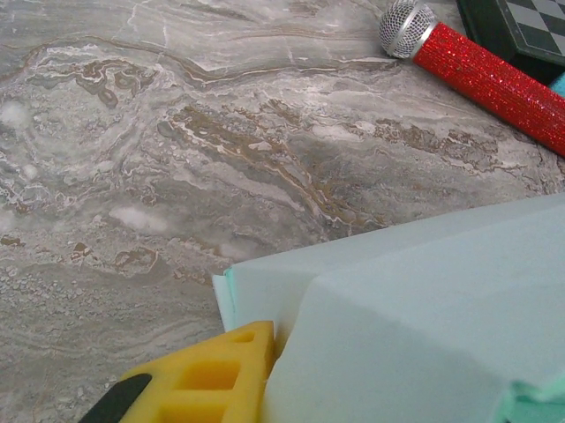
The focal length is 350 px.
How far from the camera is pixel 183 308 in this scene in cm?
18.4

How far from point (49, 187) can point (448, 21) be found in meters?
0.445

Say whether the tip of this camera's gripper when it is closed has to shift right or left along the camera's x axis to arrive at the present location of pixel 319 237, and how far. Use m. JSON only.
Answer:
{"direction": "right", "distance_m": 0.020}

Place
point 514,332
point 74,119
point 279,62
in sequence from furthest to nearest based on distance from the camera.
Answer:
point 279,62, point 74,119, point 514,332

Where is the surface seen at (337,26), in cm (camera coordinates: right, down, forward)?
(5.2, -18.8, 34.9)

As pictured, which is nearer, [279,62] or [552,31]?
[279,62]

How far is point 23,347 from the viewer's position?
160mm

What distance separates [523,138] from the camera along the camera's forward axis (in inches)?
12.83

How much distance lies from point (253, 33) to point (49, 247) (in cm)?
24.3

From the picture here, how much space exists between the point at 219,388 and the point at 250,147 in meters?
0.195

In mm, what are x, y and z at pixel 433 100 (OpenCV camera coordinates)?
(138, -105, 324)

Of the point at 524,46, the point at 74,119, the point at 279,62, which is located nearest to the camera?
the point at 74,119

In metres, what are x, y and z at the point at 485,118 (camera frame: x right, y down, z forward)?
(0.191, -0.090, 0.329)

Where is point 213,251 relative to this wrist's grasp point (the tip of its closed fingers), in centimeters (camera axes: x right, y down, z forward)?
(-4.4, -1.2, 11.0)

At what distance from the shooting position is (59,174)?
0.674 feet

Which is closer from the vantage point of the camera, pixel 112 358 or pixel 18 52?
pixel 112 358

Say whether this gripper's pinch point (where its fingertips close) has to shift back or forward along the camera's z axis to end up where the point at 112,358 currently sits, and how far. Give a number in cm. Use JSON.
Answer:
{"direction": "forward", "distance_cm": 7.3}

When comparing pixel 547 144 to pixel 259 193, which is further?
pixel 547 144

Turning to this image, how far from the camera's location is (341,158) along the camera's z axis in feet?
0.861

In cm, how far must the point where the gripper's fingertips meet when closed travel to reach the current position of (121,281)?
12.8

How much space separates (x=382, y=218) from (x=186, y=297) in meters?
0.140

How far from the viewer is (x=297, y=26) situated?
1.094ft

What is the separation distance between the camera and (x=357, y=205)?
24.4 cm

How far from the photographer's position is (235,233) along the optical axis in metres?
0.212

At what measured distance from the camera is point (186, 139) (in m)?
0.239

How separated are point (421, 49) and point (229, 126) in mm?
195

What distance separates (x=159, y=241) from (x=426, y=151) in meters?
0.220
